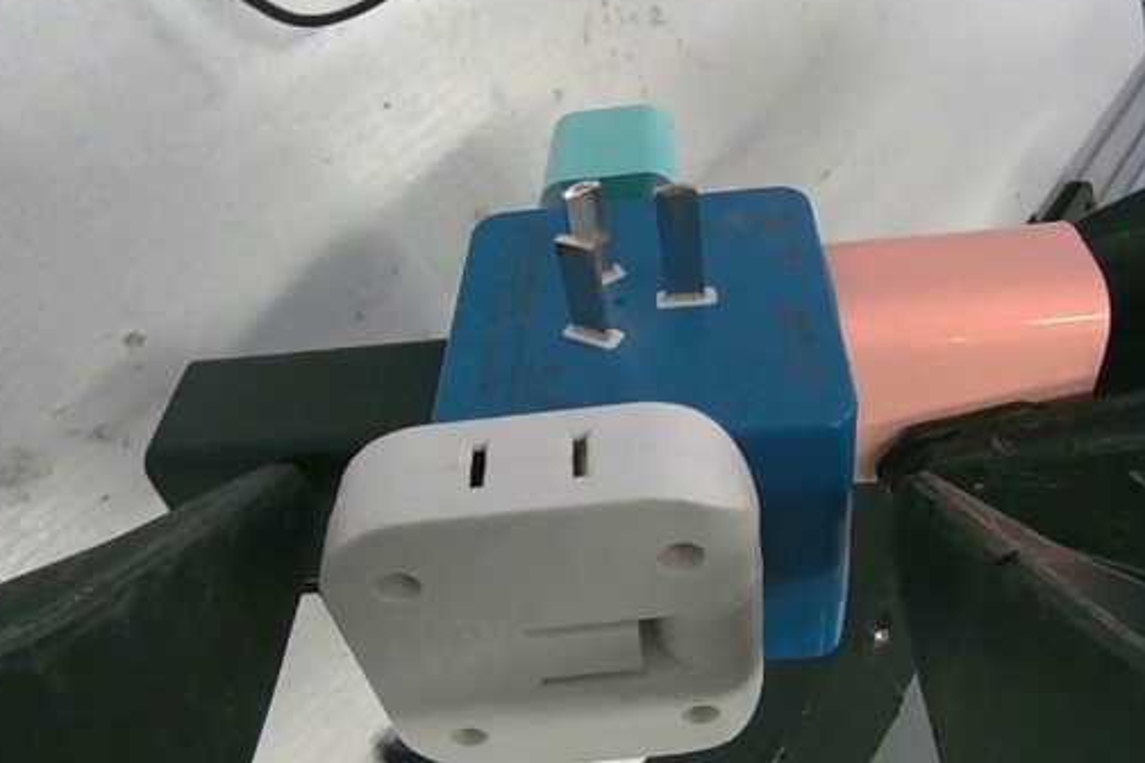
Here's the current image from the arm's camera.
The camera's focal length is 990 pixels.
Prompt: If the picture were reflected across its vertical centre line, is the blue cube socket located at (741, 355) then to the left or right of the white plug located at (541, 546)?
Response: left

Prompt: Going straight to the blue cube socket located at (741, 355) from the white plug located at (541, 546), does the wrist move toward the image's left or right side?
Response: right

